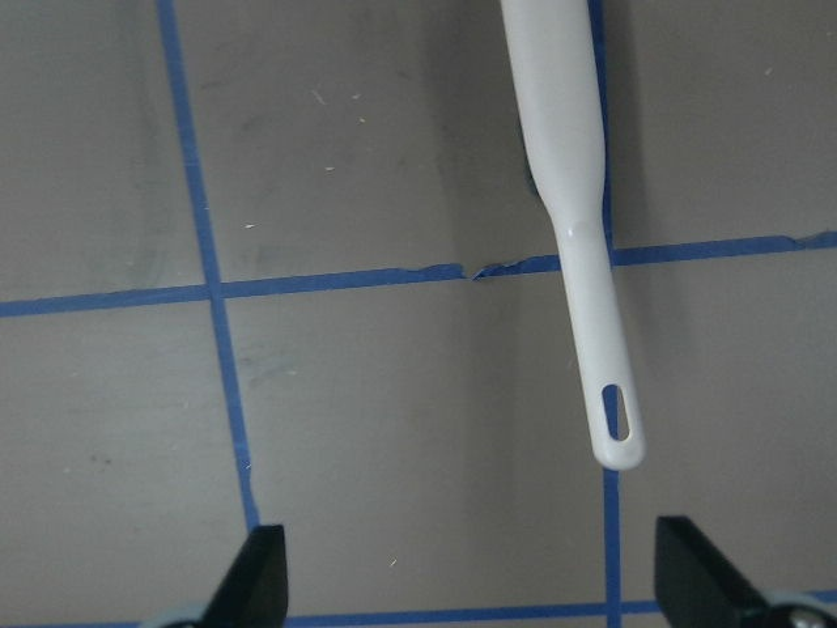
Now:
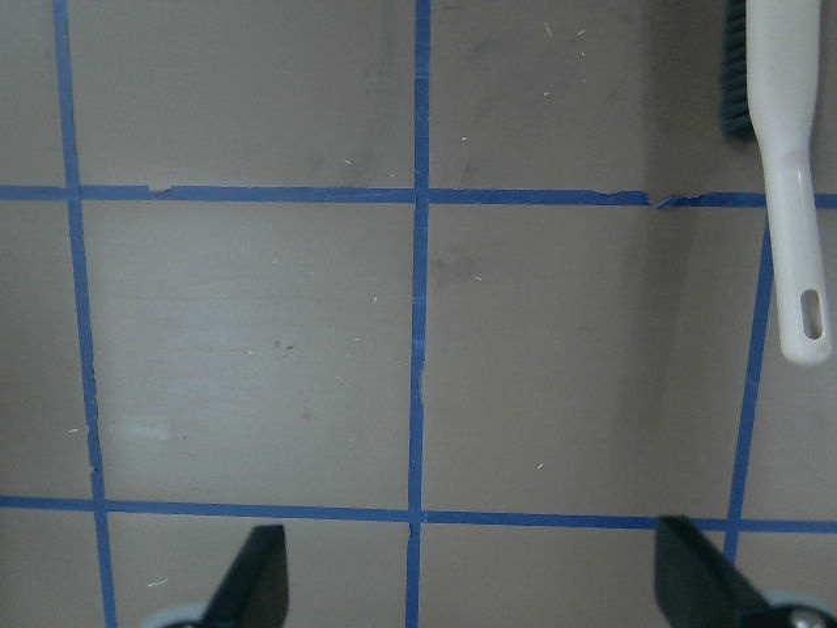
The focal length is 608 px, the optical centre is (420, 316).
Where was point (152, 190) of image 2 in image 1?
out of view
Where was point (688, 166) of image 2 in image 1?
[501, 231]
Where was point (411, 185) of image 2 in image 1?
[202, 280]
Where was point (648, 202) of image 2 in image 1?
[462, 274]
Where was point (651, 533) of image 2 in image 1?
[524, 622]
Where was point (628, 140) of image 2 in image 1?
[429, 209]
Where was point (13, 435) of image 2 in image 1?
out of view
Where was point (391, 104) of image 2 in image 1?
[165, 196]
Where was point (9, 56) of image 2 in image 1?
out of view
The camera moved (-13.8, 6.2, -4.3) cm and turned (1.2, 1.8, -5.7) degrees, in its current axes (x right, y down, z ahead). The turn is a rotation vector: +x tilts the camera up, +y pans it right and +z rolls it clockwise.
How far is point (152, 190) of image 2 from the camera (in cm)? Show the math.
Same point in image 1: out of view, so can't triangulate
Depth ≈ 42.1 cm
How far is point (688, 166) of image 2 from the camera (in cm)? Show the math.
Same point in image 1: (501, 231)
Lens distortion: small
Without the rotation = (501, 231) rotated by (-1.2, -1.8, 5.7) degrees = (489, 252)
Disparity in x = 489 - 688 = -199 px
Pixels from centre = 489 - 420 = 69 px
Depth = (focal length × move right - pixels from centre × move ahead) / disparity = (608 × (-13.8) - 69 × (-4.3)) / (-199) = (-8390.4 - (-296.7)) / (-199) = -8093.7 / (-199) = 40.7 cm
